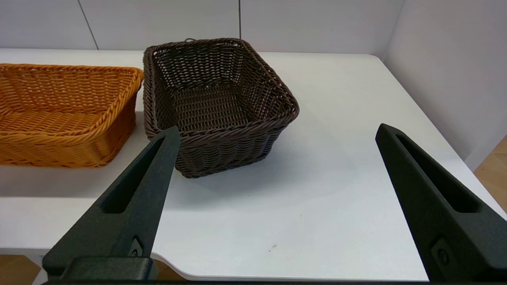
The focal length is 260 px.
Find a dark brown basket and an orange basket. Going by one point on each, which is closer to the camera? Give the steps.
Dark brown basket: pixel (217, 94), depth: about 53.0 cm
Orange basket: pixel (67, 104), depth: about 47.9 cm
Depths: 47.9 < 53.0
Answer: orange basket
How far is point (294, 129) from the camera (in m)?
0.450
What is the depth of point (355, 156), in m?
0.396
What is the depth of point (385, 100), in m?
0.529
